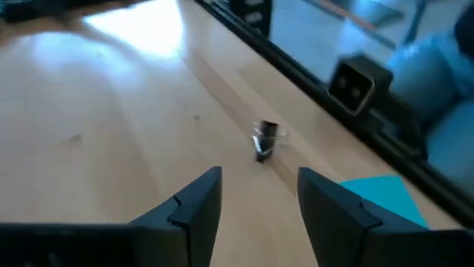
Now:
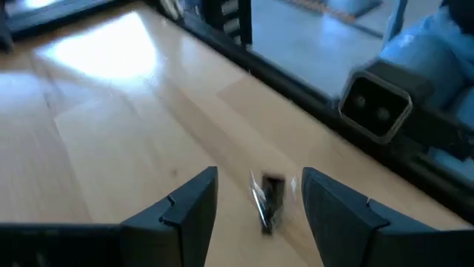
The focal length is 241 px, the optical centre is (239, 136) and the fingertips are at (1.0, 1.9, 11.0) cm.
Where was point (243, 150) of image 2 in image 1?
[250, 109]
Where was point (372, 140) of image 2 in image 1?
[346, 112]
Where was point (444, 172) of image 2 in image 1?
[396, 142]
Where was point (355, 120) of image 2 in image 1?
[336, 97]
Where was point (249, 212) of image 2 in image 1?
[247, 147]
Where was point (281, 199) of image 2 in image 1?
[272, 141]
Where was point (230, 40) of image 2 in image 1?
[250, 29]
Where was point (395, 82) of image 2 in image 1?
[367, 69]
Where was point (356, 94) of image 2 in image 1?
[340, 76]
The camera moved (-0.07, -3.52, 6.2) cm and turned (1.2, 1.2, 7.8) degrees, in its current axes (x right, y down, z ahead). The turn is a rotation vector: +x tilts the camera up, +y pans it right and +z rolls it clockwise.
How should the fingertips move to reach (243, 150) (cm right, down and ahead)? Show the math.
Match in image 1: (250, 109)
Lens distortion: small
With the camera's turn undone = (250, 109) rotated by (-1.2, -1.2, -7.8) degrees = (242, 113)
Disparity in y = 113 - 150 = -37 px
Pixels from centre = 113 - 136 = -23 px
Depth = (focal length · move down - pixels from centre · move ahead) / disparity = (241 · (-3.52) - (-23) · 6.2) / (-37) = (-848.32 - (-142.6)) / (-37) = -705.72 / (-37) = 19.1 cm
Right of the camera = (x - centre x) · depth / focal length = (243 - 239) · 19.1 / 241 = 0.3 cm
Down from the camera = (y - centre y) · depth / focal length = (150 - 136) · 19.1 / 241 = 1.1 cm
From the fingertips = (right, down, depth) - fingertips = (0.3, 1.1, 19.1) - (1.0, 1.9, 11.0) = (-0.7, -0.8, 8.1) cm
Between the fingers? no
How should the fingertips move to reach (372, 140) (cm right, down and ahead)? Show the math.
Match in image 1: (346, 112)
Lens distortion: small
With the camera's turn undone = (346, 112) rotated by (-1.2, -1.2, -7.8) degrees = (336, 103)
Disparity in y = 103 - 140 = -37 px
Pixels from centre = 103 - 136 = -33 px
Depth = (focal length · move down - pixels from centre · move ahead) / disparity = (241 · (-3.52) - (-33) · 6.2) / (-37) = (-848.32 - (-204.6)) / (-37) = -643.72 / (-37) = 17.4 cm
Right of the camera = (x - centre x) · depth / focal length = (372 - 239) · 17.4 / 241 = 9.6 cm
Down from the camera = (y - centre y) · depth / focal length = (140 - 136) · 17.4 / 241 = 0.3 cm
From the fingertips = (right, down, depth) - fingertips = (9.6, 0.3, 17.4) - (1.0, 1.9, 11.0) = (8.6, -1.6, 6.4) cm
Between the fingers? no
